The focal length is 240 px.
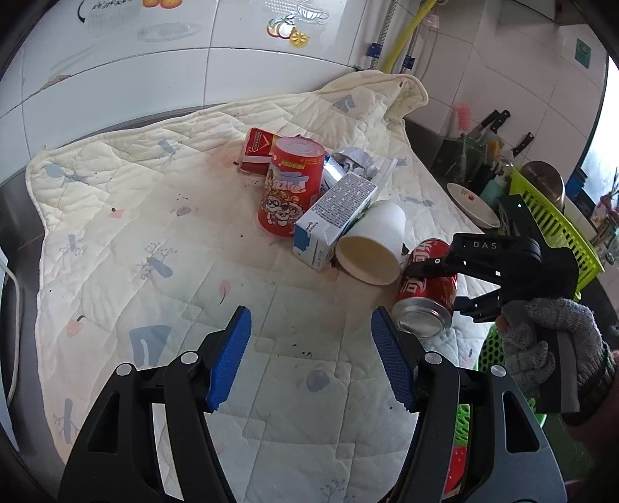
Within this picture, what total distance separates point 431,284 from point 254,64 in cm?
43.8

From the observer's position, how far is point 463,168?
65.4cm

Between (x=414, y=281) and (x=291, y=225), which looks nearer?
(x=414, y=281)

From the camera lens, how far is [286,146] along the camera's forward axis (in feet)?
0.77

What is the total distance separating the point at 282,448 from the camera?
0.457ft

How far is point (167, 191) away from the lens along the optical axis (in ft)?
1.02

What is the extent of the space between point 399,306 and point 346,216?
106 millimetres

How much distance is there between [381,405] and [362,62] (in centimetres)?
66.7

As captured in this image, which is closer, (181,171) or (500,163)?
(181,171)

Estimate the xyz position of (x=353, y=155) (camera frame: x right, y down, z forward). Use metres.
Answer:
(0.074, -0.166, 0.392)

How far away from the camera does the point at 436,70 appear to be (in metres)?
0.52

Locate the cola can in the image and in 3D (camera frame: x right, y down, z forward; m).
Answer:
[426,294], at (0.108, 0.042, 0.204)

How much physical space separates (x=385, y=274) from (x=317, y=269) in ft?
0.26

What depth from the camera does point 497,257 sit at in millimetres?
152

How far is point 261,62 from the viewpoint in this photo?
325 millimetres

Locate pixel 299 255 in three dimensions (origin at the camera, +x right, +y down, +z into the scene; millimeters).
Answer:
(-14, 7, 277)

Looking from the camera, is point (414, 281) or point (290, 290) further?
point (290, 290)

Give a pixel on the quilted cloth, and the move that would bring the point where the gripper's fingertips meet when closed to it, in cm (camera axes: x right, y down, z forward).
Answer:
[135,217], offset (-24.4, -8.0, 13.4)

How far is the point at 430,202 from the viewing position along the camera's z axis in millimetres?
470

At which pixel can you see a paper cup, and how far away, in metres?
(373, 248), 0.241 metres
